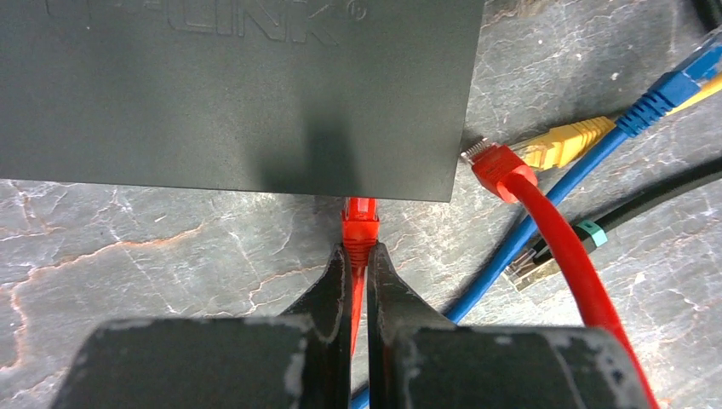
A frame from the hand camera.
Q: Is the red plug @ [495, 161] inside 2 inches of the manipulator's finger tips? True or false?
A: false
